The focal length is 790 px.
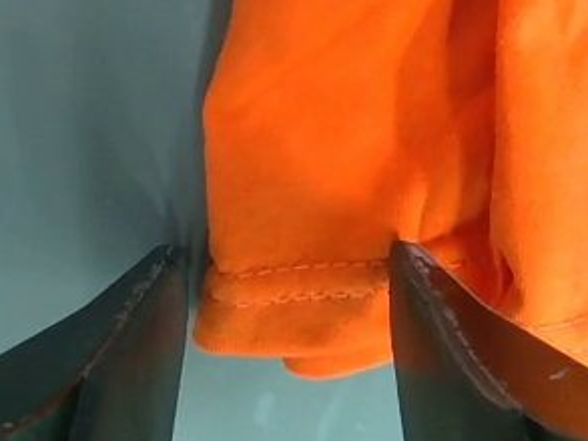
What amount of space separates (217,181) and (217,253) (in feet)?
0.05

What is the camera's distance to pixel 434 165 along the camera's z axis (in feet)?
0.50

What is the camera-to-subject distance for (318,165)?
5.71 inches

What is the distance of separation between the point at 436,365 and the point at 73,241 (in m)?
0.07

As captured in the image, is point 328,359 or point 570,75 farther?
point 328,359

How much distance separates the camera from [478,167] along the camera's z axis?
15.4 centimetres

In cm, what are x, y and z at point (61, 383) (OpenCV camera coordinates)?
(-2.4, 1.7, 8.3)

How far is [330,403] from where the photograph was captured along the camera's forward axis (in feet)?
0.60

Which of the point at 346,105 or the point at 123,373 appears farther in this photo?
the point at 346,105

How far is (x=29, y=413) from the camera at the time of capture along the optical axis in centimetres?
7.3

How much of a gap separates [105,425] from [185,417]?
3.31 inches

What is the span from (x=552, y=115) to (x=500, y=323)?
0.154 ft

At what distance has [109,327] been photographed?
10.1 cm

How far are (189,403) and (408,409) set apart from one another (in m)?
0.06

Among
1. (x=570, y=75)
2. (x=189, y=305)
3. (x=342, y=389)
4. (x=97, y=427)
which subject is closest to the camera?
(x=97, y=427)

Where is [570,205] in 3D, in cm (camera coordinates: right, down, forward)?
(4.8, -0.3, 13.8)

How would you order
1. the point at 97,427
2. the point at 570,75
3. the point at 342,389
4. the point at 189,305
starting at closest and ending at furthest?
1. the point at 97,427
2. the point at 570,75
3. the point at 189,305
4. the point at 342,389

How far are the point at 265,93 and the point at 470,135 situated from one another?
0.04 m

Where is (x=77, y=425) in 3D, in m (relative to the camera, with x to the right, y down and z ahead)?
(-0.021, 0.020, 0.078)

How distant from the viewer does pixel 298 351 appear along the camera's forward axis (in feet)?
0.51

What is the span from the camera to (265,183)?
0.14 metres

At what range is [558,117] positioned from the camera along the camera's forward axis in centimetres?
13.4

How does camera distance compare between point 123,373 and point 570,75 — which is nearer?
point 123,373
